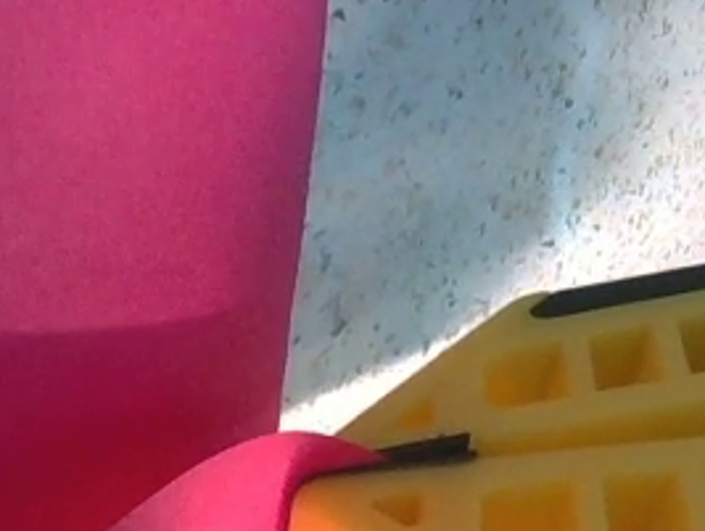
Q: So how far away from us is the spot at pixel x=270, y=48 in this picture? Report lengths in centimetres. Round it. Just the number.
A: 12
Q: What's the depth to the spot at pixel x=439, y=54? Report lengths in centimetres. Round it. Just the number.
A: 15
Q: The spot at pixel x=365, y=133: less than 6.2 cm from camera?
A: No
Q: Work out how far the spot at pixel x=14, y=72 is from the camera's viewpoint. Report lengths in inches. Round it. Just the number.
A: 4
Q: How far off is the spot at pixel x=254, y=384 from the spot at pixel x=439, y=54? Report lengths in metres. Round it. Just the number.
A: 0.05
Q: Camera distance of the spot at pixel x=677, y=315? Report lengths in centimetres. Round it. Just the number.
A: 12
